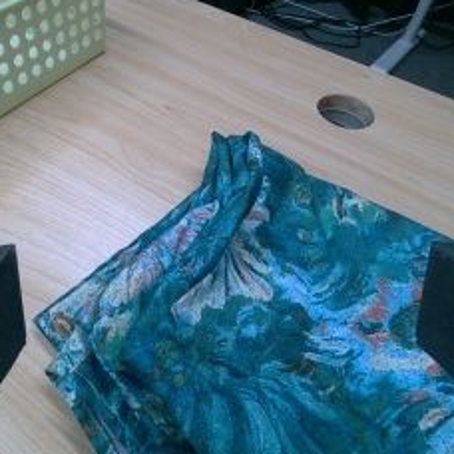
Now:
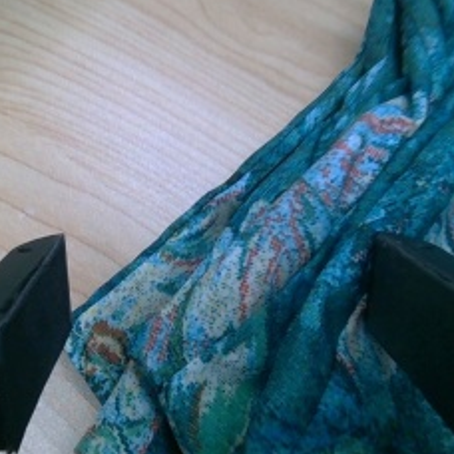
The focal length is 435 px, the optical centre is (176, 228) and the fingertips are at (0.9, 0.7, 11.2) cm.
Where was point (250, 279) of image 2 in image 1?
[131, 281]
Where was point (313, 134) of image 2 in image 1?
[174, 221]
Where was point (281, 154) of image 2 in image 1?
[158, 231]
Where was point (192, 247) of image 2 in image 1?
[109, 277]
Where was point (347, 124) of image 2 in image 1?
[184, 215]
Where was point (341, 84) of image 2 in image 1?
[191, 197]
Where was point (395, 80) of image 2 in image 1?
[211, 195]
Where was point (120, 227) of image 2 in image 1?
[73, 271]
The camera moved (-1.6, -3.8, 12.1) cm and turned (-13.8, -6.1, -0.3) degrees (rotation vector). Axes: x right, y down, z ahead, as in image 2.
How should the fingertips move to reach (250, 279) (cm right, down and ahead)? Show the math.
Match in image 1: (131, 281)
Lens distortion: small
With the camera's turn undone = (131, 281) rotated by (13.8, 6.1, 0.3) degrees = (178, 176)
Parallax in y = 176 - 279 = -103 px
Pixels from centre = 176 - 228 = -52 px
Depth = (focal length · move down - pixels from centre · move ahead) / parallax = (435 · (-3.8) - (-52) · 12.1) / (-103) = (-1653 - (-629.2)) / (-103) = -1023.8 / (-103) = 9.9 cm
Right of the camera = (x - centre x) · depth / focal length = (250 - 176) · 9.9 / 435 = 1.7 cm
Down from the camera = (y - centre y) · depth / focal length = (279 - 228) · 9.9 / 435 = 1.2 cm
Offset = (right, down, depth) - fingertips = (1.7, 1.2, 9.9) - (0.9, 0.7, 11.2) = (0.8, 0.5, -1.3) cm
Between the fingers? yes
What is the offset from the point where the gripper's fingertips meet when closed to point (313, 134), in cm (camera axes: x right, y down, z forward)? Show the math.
Match in image 1: (174, 221)
Lens distortion: small
With the camera's turn undone = (174, 221) rotated by (13.8, 6.1, 0.3) degrees = (222, 113)
Parallax in x = 222 - 313 = -91 px
Pixels from centre = 222 - 176 = 46 px
Depth = (focal length · move right - pixels from centre · move ahead) / parallax = (435 · (-1.6) - 46 · 12.1) / (-91) = (-696 - 556.6) / (-91) = -1252.6 / (-91) = 13.8 cm
Right of the camera = (x - centre x) · depth / focal length = (313 - 176) · 13.8 / 435 = 4.3 cm
Down from the camera = (y - centre y) · depth / focal length = (134 - 228) · 13.8 / 435 = -3.0 cm
Offset = (right, down, depth) - fingertips = (4.3, -3.0, 13.8) - (0.9, 0.7, 11.2) = (3.4, -3.7, 2.6) cm
Between the fingers? no
